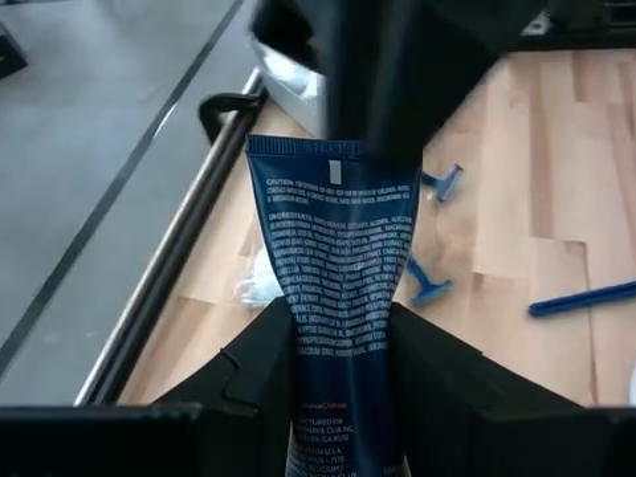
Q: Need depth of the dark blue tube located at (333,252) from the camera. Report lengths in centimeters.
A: 9.8 cm.
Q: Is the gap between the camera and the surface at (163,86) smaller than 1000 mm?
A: No.
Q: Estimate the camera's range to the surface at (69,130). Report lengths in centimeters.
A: 213.3 cm.
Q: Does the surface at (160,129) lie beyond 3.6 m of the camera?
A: No.
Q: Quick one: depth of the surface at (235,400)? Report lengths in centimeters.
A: 5.9 cm.
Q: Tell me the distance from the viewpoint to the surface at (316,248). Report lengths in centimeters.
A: 9.8 cm.
